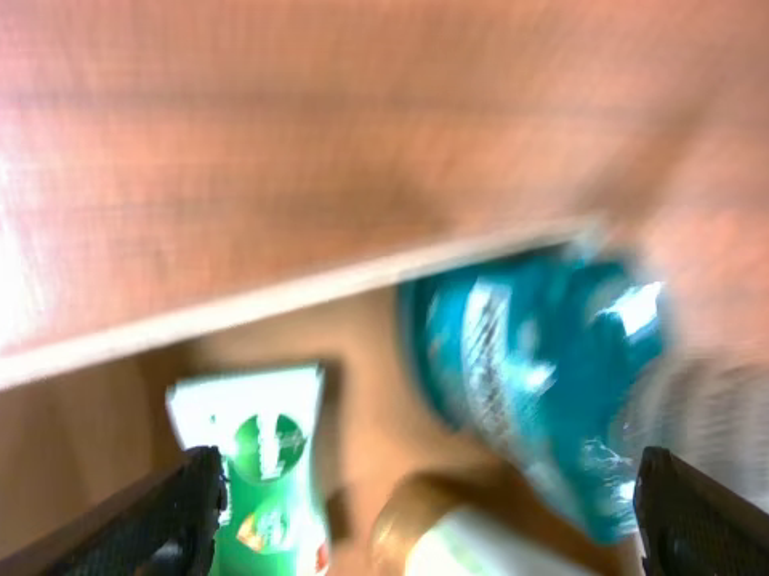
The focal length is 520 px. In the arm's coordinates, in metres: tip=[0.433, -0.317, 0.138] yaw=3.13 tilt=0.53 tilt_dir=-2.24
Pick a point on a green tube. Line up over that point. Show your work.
Green tube: at (265, 456)
Going straight down, the gripper lands at: (321, 348)
Error right in the picture ≈ -0.026 m
Error up in the picture ≈ -0.035 m
Picture right, in the arm's axes = (cos(yaw), sin(yaw)) = (cos(3.13), sin(3.13)) = (-1.000, 0.012)
Picture up, in the arm's axes = (-sin(yaw), cos(yaw)) = (-0.012, -1.000)
Move = error right · picture right + error up · picture up = -0.026 · (-1.000, 0.012) + (-0.035) · (-0.012, -1.000) = (0.026, 0.035) m
Target = tip + move = (0.433, -0.317) + (0.026, 0.035) = (0.459, -0.282) m
Distance to move = √(0.026² + 0.035²) = 0.044 m
Lined up already (within 0.02 m)? 0.044 ≥ 0.02, so no
